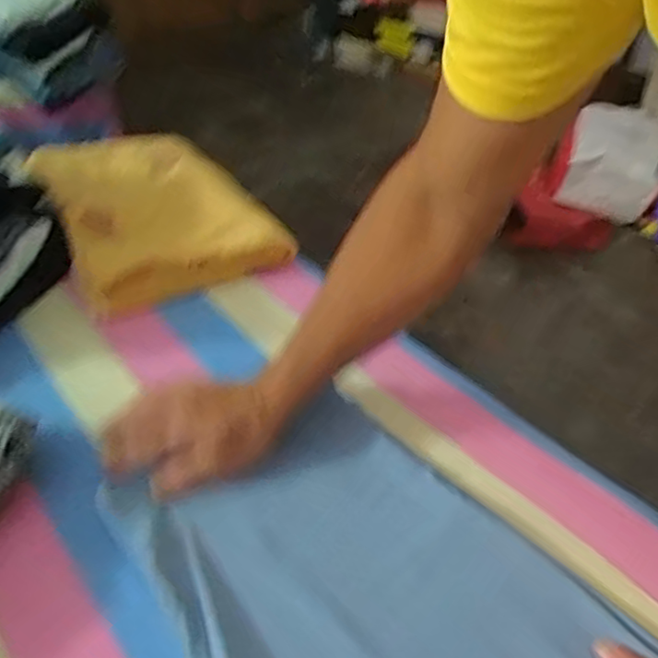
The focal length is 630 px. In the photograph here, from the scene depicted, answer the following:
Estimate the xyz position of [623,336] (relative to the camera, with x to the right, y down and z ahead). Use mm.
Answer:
(624, 17, 1339)

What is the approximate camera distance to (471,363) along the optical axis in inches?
51.24

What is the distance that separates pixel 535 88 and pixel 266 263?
42.7 centimetres

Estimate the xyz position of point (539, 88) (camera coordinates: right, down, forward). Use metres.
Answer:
(0.093, -0.106, 0.278)

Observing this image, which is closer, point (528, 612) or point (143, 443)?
point (528, 612)

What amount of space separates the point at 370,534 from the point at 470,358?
35.79 inches

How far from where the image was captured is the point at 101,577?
425 millimetres

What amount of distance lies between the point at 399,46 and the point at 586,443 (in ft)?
6.289

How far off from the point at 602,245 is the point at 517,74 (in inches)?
53.92

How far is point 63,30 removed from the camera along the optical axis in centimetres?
121.3

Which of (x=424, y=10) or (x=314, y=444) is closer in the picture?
(x=314, y=444)

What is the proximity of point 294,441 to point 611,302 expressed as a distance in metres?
1.152

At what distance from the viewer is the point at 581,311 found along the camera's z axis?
1.382 metres

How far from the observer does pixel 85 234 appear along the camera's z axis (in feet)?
2.096

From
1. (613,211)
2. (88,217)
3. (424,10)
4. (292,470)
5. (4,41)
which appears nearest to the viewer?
(292,470)

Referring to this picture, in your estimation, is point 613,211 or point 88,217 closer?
point 88,217

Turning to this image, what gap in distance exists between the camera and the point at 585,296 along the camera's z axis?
1.407m

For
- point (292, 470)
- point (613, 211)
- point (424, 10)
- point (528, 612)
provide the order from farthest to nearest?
point (424, 10), point (613, 211), point (292, 470), point (528, 612)

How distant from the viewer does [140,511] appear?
44.6 cm

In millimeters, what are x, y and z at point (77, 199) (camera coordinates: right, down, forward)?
(-268, -138, 674)

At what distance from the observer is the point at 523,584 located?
0.416 metres

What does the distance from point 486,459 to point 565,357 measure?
84.6cm

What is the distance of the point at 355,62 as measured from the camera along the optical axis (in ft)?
7.897
